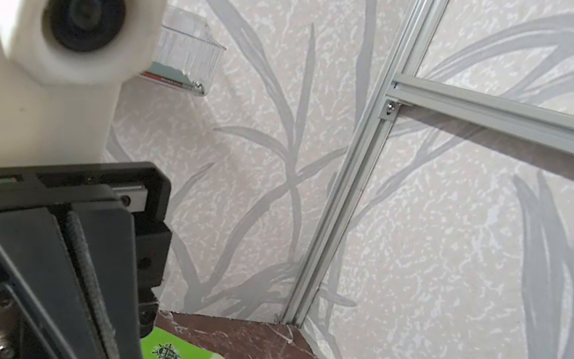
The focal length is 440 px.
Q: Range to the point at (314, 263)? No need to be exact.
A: The range from the camera to the point at (314, 263) is 32 inches.
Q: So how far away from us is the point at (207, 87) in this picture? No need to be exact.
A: The point at (207, 87) sits 22 inches from the camera.
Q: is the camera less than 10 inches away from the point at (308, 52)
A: no
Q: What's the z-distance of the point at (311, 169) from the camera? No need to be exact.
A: The depth of the point at (311, 169) is 31 inches.
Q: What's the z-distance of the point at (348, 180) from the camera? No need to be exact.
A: From the lens, the point at (348, 180) is about 31 inches away.
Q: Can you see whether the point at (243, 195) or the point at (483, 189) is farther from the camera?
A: In this photo, of the point at (243, 195) and the point at (483, 189), the more distant one is the point at (243, 195).
